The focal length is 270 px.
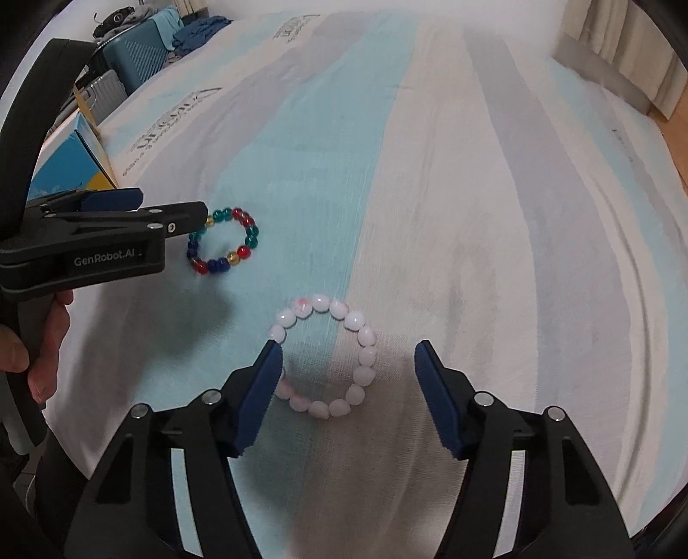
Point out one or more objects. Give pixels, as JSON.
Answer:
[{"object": "pale pink bead bracelet", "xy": [327, 355]}]

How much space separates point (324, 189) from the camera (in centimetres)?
21.6

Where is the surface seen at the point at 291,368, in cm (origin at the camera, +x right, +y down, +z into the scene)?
(-3.6, 5.3, 15.2)

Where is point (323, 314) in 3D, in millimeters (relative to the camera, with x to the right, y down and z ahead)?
(-17, 21, 165)

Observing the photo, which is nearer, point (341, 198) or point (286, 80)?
point (341, 198)

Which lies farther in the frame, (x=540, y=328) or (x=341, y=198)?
(x=341, y=198)

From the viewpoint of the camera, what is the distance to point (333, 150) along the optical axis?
9.63 inches

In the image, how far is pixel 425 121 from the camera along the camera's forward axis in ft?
0.92

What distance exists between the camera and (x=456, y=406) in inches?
2.92

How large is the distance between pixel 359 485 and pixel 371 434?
1.38 inches

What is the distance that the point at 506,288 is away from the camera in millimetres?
173

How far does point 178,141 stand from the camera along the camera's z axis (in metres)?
0.27

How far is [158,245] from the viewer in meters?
0.09

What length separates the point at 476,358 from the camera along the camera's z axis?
0.501 feet

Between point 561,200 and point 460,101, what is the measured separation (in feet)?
0.73

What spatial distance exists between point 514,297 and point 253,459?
211mm

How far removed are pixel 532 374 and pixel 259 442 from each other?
187 millimetres

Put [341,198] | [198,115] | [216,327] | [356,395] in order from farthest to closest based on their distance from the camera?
[198,115] → [341,198] → [216,327] → [356,395]
